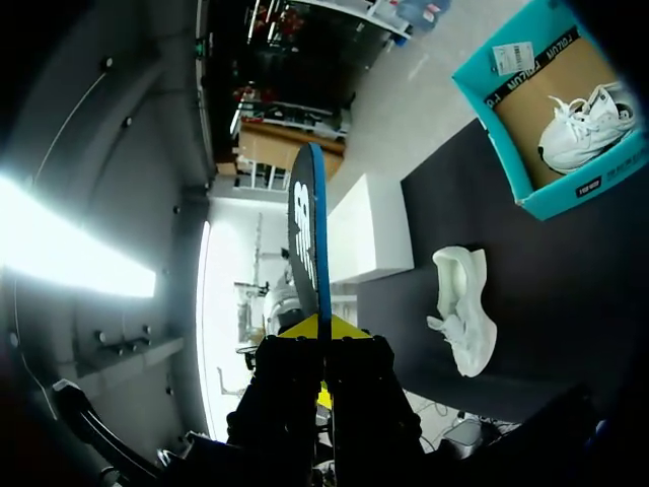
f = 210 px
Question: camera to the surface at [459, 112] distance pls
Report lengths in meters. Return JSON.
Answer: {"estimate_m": 1.14}

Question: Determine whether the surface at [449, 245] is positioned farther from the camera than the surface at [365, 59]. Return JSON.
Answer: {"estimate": false}

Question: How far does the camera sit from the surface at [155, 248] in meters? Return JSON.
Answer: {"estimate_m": 3.22}

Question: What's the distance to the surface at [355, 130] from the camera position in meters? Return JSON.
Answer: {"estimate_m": 2.95}

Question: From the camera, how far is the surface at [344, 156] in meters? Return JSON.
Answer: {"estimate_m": 3.31}

